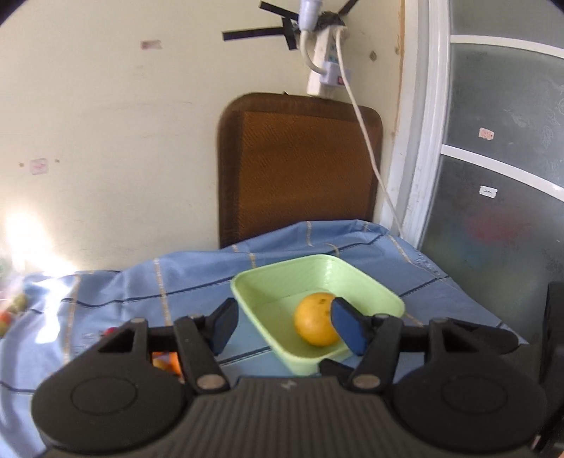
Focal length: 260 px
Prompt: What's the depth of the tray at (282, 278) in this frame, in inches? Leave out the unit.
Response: 14.6

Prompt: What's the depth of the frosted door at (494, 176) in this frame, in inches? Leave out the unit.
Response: 15.4

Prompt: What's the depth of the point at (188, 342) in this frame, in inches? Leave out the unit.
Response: 3.0

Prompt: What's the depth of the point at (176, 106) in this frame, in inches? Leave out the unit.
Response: 13.4

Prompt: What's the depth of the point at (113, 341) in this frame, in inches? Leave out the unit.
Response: 2.9

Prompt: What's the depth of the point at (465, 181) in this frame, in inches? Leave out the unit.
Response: 18.0

